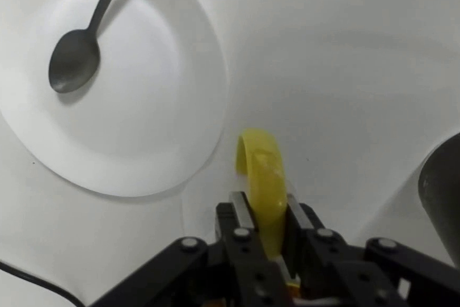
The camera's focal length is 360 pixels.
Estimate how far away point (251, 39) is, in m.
0.238
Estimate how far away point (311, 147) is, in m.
0.266
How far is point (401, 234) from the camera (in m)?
0.287
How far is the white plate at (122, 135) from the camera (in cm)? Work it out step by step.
Physical span: about 13.8 cm
Edge pixels: (103, 19), (103, 193)
Span in pixels = 193 - 19 = 174 px
Depth = focal length * physical span / span in pixels = 360 * 13.8 / 174 = 28.6 cm
